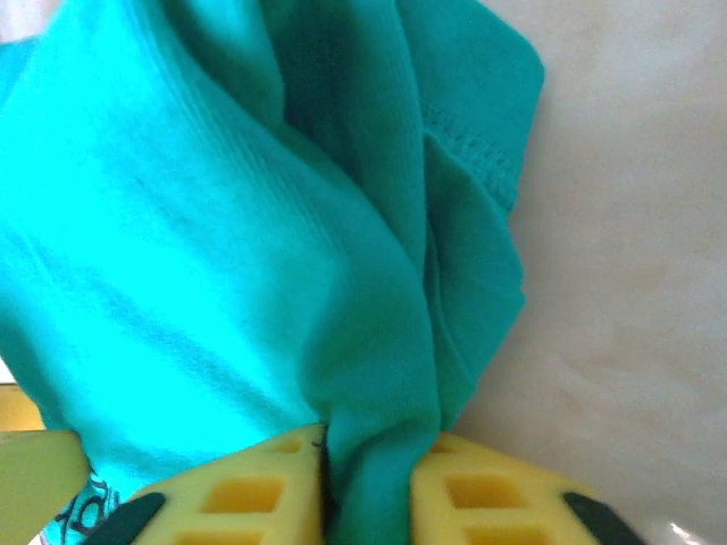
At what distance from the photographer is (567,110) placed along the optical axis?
75 mm

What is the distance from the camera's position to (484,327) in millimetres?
85

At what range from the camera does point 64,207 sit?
115 mm

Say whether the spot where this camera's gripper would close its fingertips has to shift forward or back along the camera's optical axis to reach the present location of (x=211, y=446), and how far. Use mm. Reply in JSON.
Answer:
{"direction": "forward", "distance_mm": 21}

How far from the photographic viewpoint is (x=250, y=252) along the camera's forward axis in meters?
0.09

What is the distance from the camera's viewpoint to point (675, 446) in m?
0.08

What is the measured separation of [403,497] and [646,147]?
0.229 ft

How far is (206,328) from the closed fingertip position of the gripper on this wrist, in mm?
45

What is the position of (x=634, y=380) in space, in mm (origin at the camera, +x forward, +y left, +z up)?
(77, -47, -18)

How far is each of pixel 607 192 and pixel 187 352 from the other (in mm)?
98

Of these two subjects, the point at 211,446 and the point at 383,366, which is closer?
the point at 383,366

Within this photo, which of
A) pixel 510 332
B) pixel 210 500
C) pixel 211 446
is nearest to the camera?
pixel 210 500

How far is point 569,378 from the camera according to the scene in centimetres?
8.3

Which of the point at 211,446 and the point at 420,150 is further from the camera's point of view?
the point at 211,446

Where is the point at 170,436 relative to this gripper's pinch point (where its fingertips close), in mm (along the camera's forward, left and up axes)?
(29, 54, -9)

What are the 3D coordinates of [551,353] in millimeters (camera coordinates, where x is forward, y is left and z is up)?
(84, -35, -14)

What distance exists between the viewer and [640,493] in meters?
0.08

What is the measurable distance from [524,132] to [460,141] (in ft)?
0.04

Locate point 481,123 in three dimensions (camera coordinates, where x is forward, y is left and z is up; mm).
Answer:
(80, -21, 28)

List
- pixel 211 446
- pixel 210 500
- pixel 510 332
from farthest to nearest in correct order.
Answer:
pixel 211 446
pixel 510 332
pixel 210 500

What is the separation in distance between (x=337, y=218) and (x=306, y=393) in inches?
1.34

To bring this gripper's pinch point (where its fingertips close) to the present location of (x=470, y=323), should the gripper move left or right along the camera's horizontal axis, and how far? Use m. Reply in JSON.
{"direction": "right", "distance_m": 0.020}

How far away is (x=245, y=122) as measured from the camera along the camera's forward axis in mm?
81

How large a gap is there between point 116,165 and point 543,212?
0.09m

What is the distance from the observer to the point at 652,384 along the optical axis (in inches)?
2.99

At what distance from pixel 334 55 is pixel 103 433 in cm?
12.8

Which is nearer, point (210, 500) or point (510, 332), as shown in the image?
point (210, 500)
